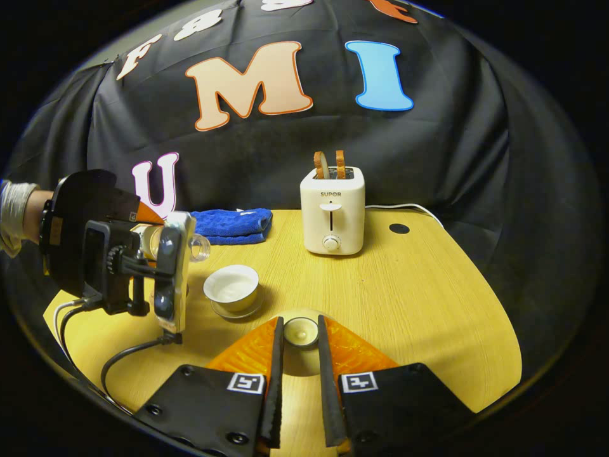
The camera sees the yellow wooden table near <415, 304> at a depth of 26.6 centimeters.
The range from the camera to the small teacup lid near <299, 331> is 12.9 centimeters.
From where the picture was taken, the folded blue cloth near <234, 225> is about 50.8 centimeters away.
